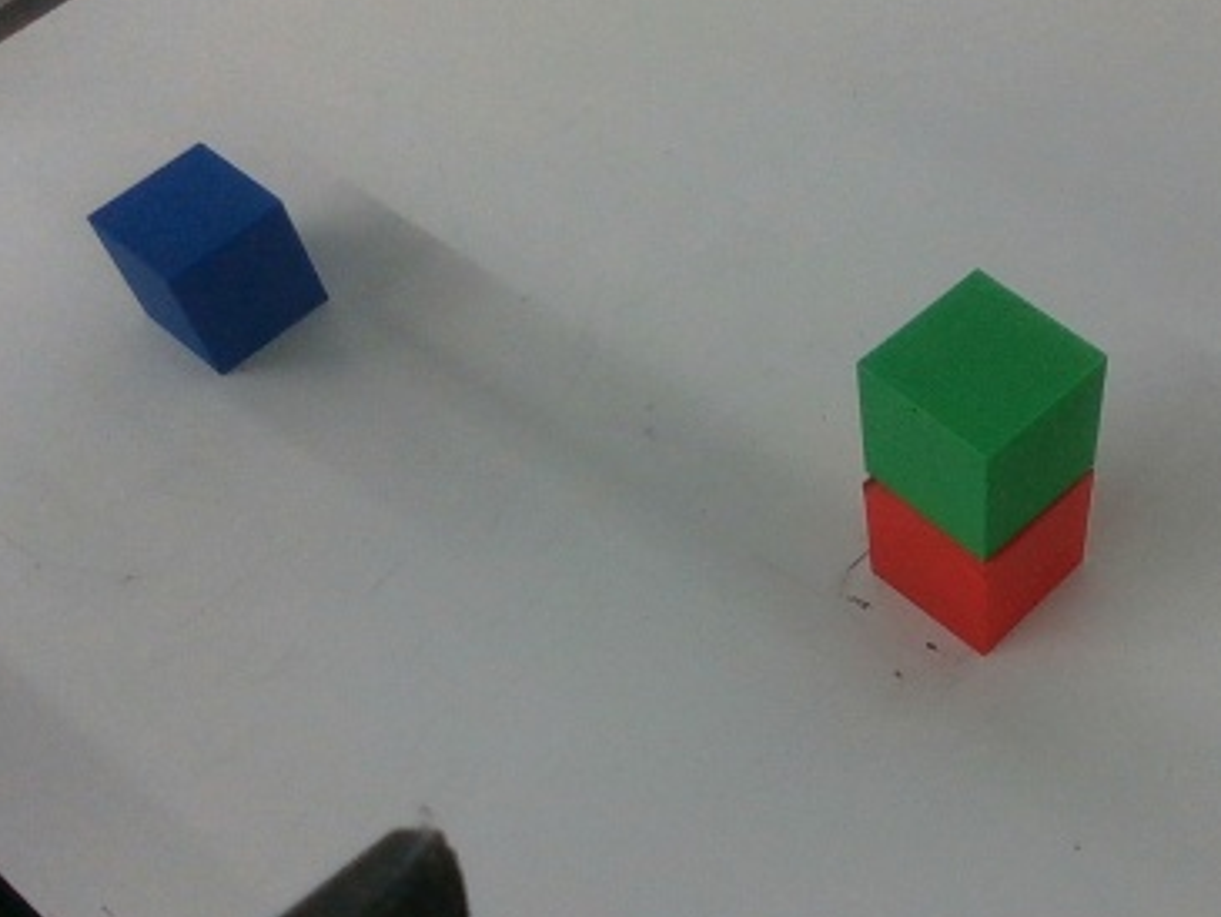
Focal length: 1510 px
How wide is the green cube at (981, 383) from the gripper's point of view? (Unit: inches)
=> 2.7
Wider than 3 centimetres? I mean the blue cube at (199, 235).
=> Yes.
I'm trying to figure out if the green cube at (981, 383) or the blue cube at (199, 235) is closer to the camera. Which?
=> green cube
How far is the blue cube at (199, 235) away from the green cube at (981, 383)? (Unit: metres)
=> 0.308
